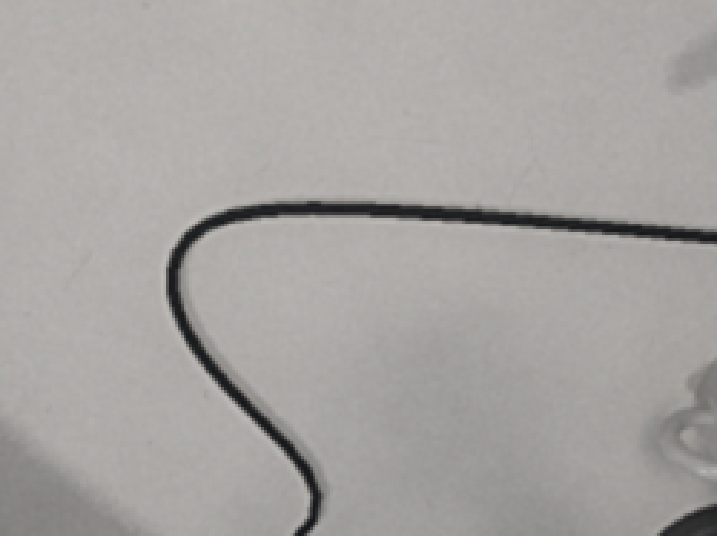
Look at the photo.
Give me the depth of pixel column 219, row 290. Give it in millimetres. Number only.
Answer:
299
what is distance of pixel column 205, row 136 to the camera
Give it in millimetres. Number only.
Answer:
279
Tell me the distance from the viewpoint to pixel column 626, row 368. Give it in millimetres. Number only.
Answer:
311
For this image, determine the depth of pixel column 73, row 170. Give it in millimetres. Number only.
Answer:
282
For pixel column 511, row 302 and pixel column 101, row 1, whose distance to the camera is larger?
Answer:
pixel column 511, row 302
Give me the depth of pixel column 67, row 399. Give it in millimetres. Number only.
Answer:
315
